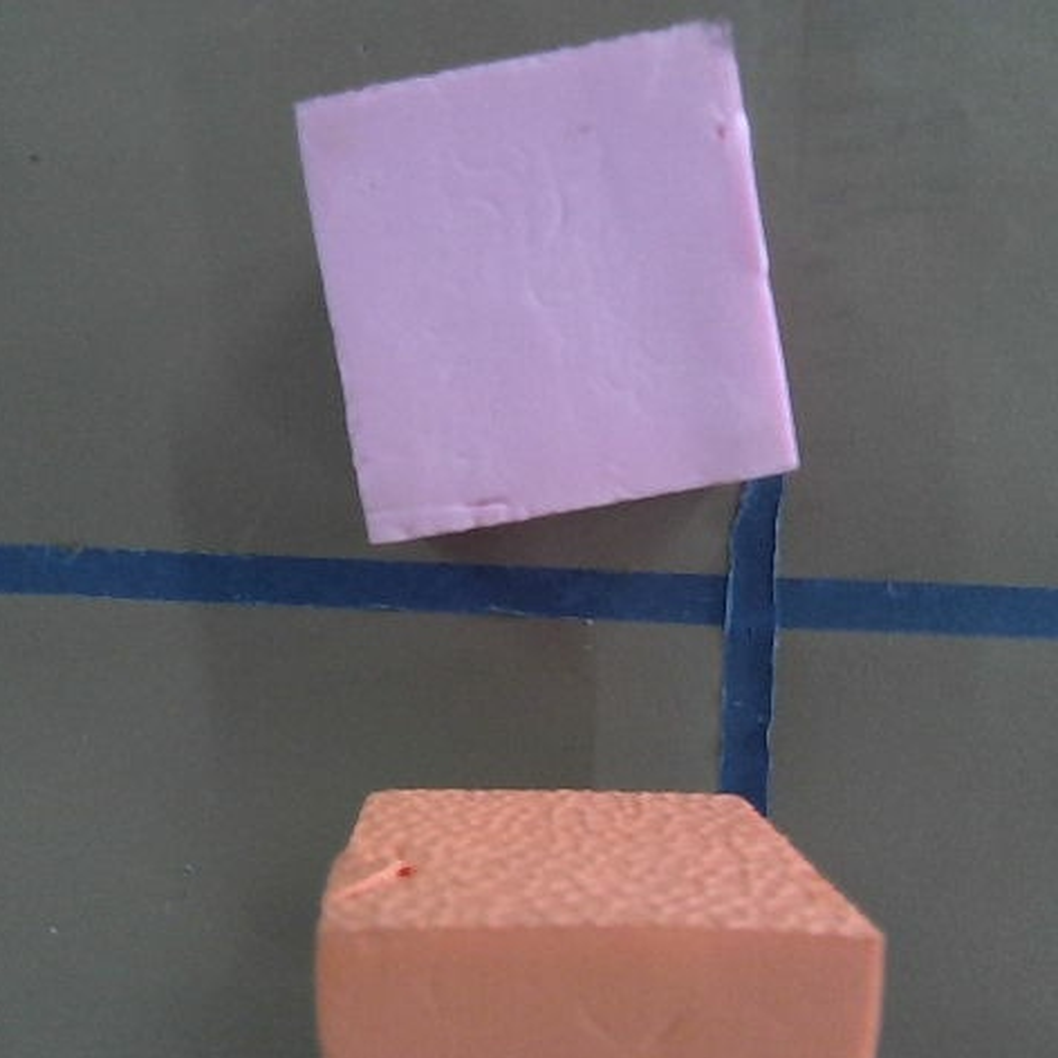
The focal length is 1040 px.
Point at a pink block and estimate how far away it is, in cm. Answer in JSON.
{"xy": [543, 279], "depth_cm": 12.7}
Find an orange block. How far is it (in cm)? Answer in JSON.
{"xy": [604, 944], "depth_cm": 8.9}
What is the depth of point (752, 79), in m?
0.176
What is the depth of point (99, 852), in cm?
18.5
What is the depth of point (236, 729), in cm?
18.3
